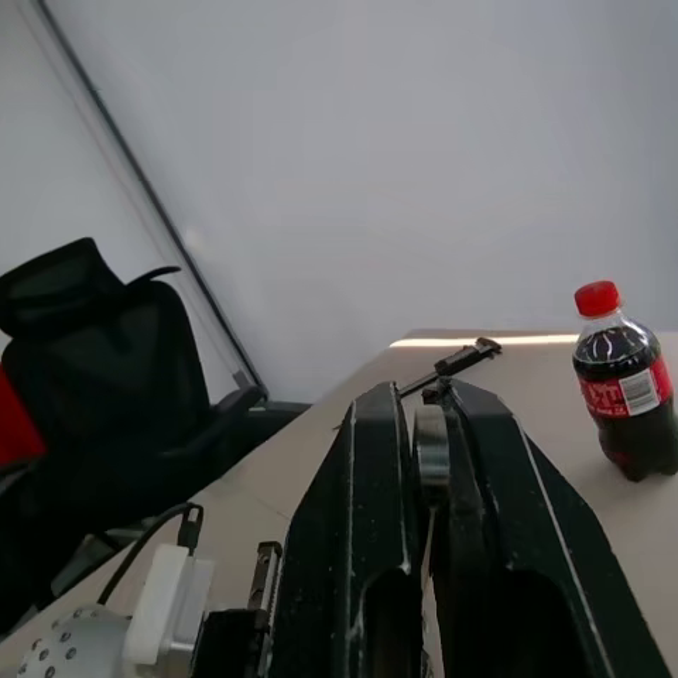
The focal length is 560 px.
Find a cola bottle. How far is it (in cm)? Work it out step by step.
Location: (619, 363)
Opposite edges: (594, 282), (653, 472)
Size in pixels = sqrt((653 - 594)**2 + (472 - 282)**2) = 199 px
Actual size ~ 14.4 cm
Distance = focal length * actual size / size in pixels = 560 * 14.4 / 199 = 40.5 cm
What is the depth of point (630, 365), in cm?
36.9
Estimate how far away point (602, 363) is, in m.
0.378
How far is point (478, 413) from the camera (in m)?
0.080
